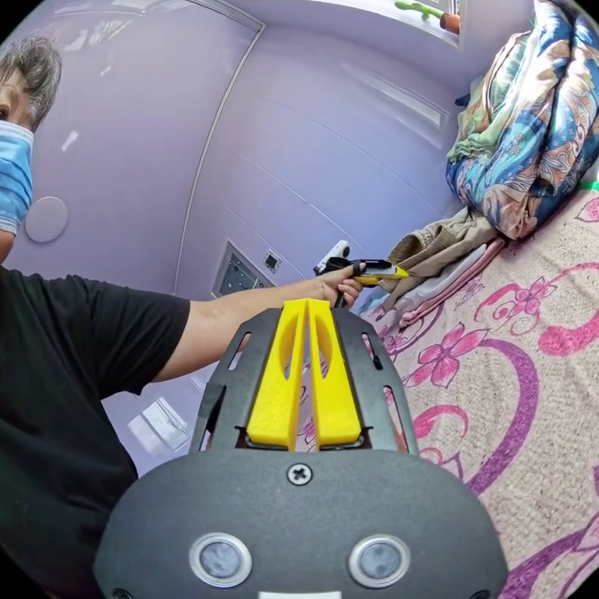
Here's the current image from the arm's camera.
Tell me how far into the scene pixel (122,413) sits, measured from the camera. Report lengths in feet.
6.5 feet.
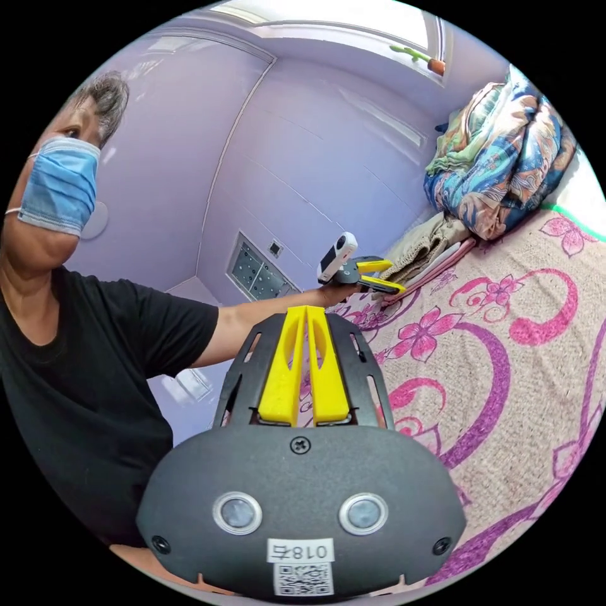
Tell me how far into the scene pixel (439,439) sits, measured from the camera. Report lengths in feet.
0.3 feet.
